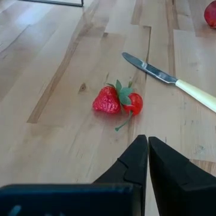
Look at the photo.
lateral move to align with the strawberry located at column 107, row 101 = Left by 37 mm.
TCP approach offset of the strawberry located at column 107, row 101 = 114 mm.
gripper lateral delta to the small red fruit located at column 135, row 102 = Left by 5 mm.
